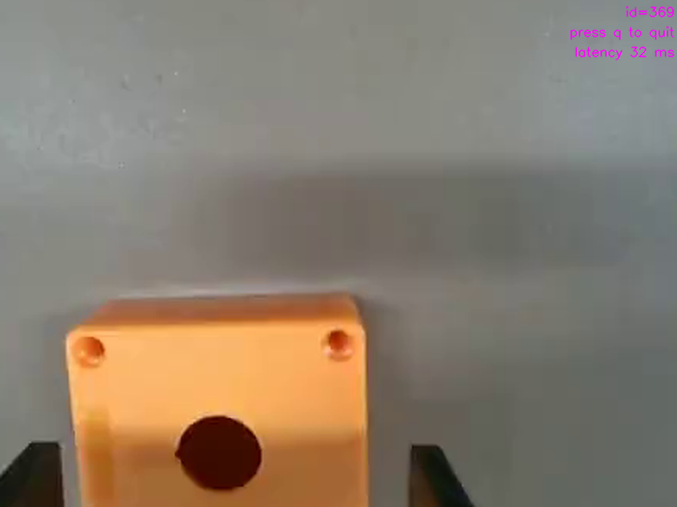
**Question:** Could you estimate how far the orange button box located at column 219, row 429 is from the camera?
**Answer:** 16.2cm

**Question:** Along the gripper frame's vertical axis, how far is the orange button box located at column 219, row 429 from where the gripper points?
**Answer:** Up: 0.4cm

